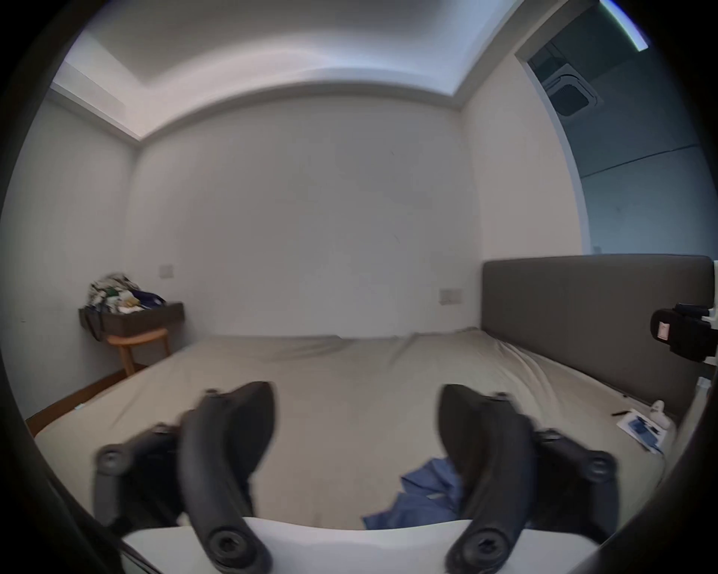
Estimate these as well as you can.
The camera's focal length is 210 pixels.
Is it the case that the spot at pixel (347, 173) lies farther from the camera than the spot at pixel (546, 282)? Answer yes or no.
Yes
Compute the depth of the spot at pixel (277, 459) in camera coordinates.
About 37 cm
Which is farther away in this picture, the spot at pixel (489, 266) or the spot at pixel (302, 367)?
The spot at pixel (489, 266)
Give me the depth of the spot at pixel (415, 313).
About 139 cm
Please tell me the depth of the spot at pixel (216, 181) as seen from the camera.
About 123 cm
